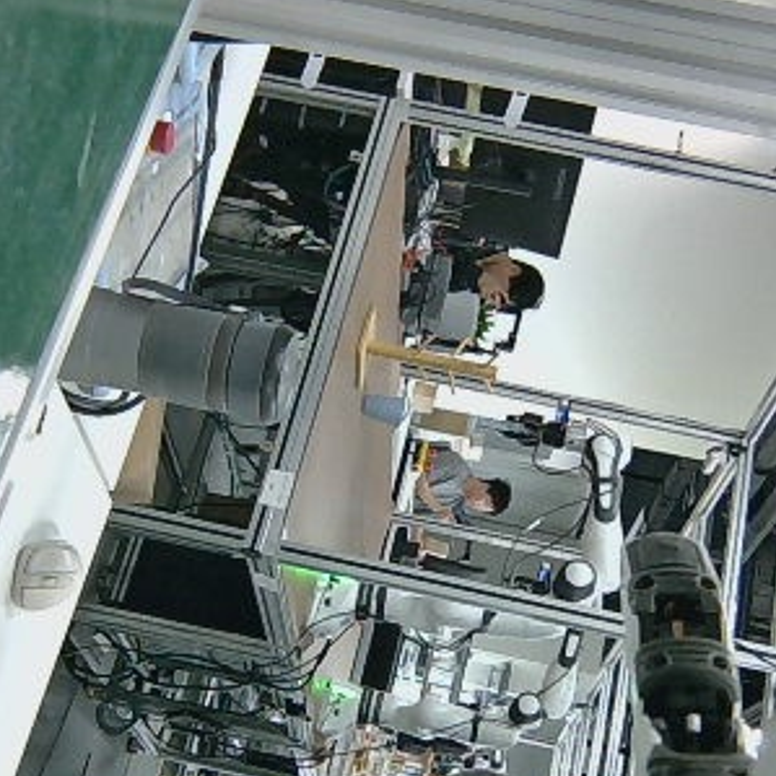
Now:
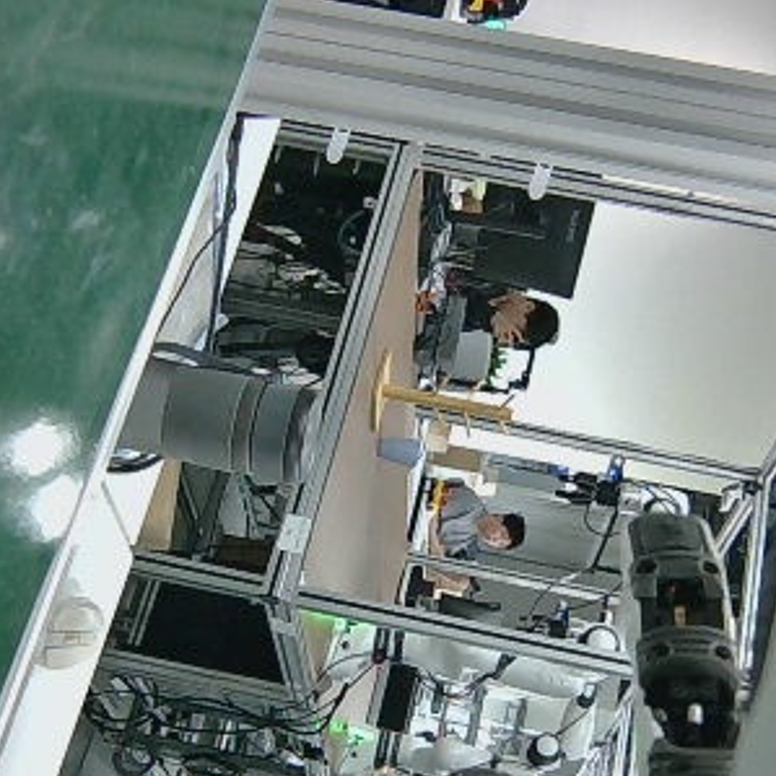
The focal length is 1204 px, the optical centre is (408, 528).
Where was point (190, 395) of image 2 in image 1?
[168, 332]
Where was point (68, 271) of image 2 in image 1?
[16, 140]
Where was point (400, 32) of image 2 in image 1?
out of view
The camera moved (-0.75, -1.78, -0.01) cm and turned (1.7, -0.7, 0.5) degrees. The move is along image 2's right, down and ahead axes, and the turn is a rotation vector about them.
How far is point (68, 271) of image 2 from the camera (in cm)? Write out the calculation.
Match in image 1: (16, 140)
Lens distortion: small
Corrected for the turn = (16, 140) rotated by (-1.7, 0.7, -0.5) degrees = (32, 184)
Shift in y = 184 − 271 = -87 px
Pixels from centre = 184 − 528 = -344 px
Depth = (focal length × move down − pixels from centre × move ahead) / shift = (1204 × (-1.78) − (-344) × (-0.01)) / (-87) = (-2143.12 − 3.44) / (-87) = -2146.56 / (-87) = 24.7 cm
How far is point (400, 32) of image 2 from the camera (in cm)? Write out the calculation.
Match in image 1: out of view, so can't triangulate
Depth ≈ 61.0 cm
